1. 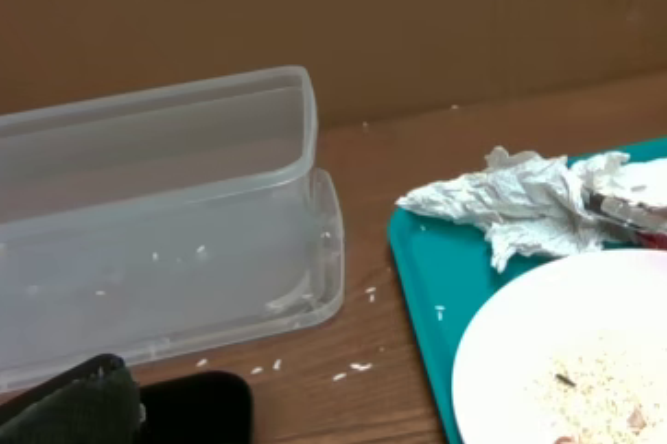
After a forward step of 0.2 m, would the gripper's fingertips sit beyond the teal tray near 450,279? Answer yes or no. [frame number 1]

no

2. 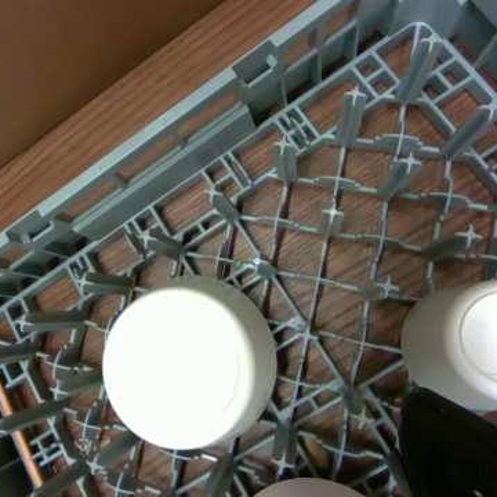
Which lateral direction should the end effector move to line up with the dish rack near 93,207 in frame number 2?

left

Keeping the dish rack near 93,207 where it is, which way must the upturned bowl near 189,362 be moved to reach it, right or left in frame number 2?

left

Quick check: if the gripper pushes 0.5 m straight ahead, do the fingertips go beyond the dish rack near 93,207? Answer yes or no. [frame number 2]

yes

